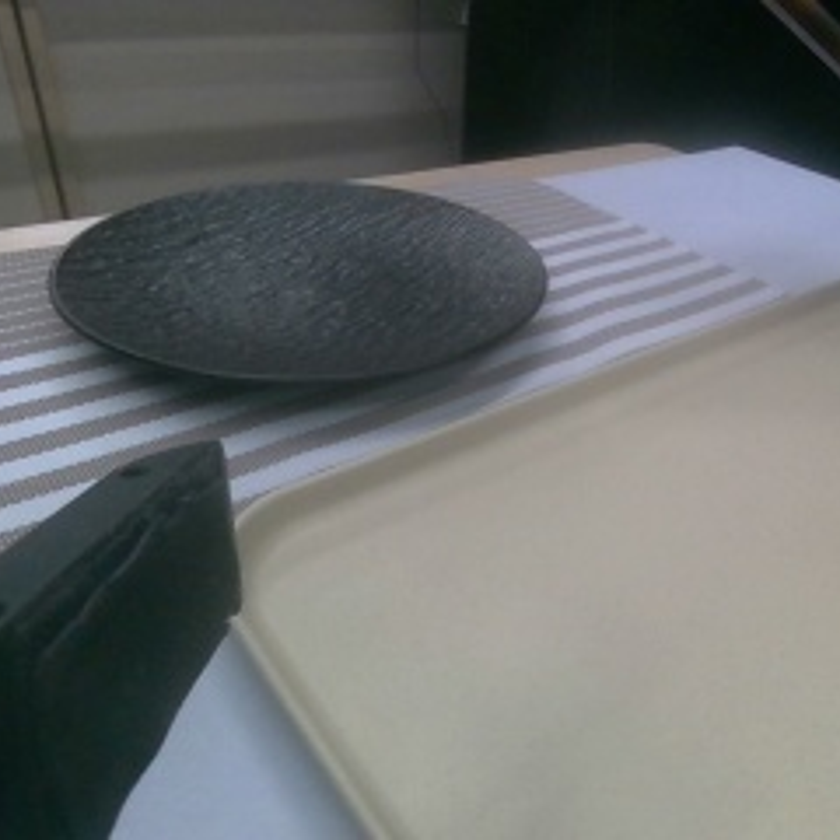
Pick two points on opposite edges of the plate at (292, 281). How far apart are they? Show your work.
True span: about 20.4 cm
Edge pixels: (50, 281), (547, 281)
Span in the image = 547 - 50 = 497 px
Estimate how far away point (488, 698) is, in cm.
18.7
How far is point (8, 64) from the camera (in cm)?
119.2
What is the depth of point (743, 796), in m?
0.173
